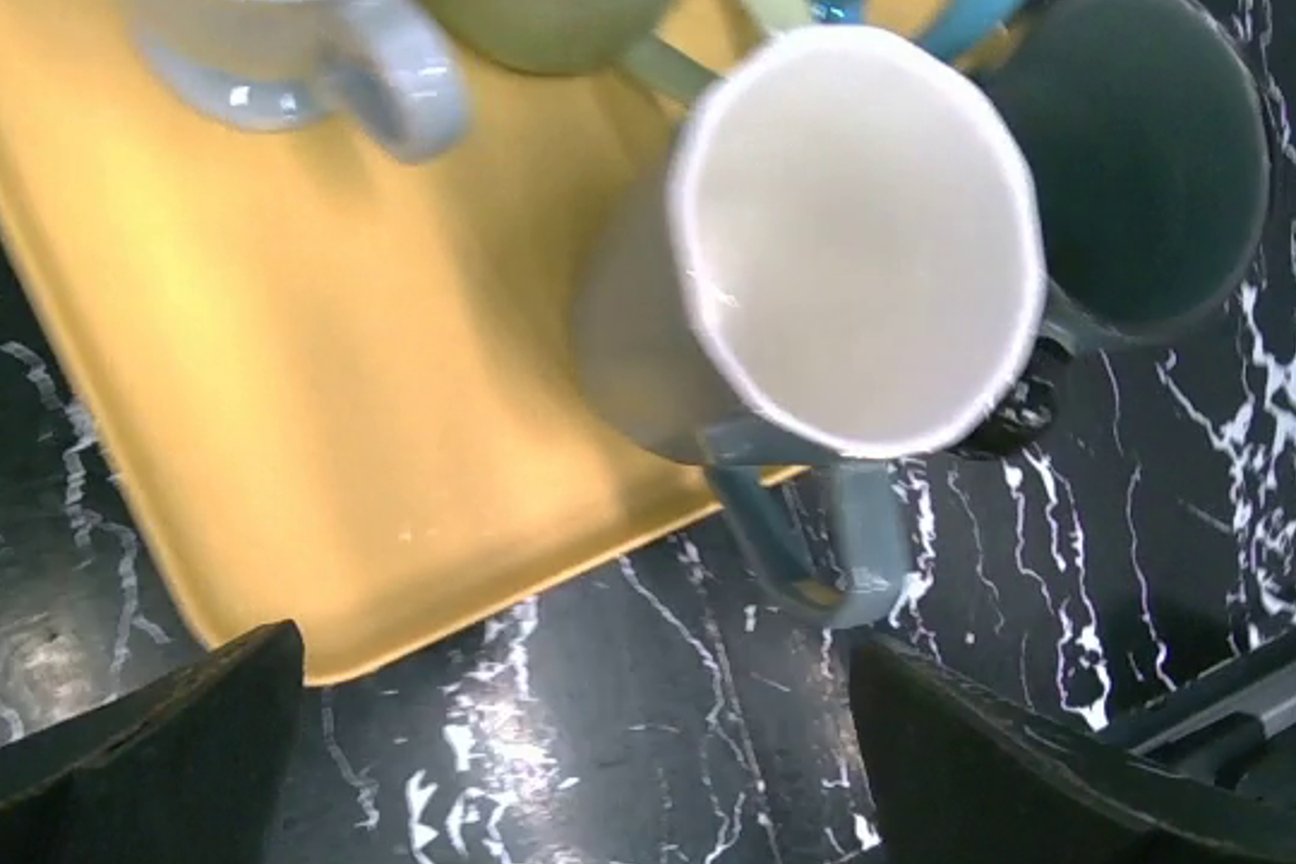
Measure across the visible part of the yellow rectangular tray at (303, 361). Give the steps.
Physical size ≈ 17.7 cm
Opposite edges: (53, 346), (626, 81)
Apparent size = √((626 - 53)² + (346 - 81)²) = 631 px
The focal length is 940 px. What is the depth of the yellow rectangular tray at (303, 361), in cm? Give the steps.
Depth = focal length · physical size / apparent size = 940 · 17.7 / 631 = 26.4 cm
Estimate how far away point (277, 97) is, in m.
0.239
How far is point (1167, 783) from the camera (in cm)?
8.9
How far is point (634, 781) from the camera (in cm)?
29.0
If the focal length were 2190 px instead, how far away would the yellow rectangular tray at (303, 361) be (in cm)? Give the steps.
Depth = focal length · physical size / apparent size = 2190 · 17.7 / 631 = 61.4 cm
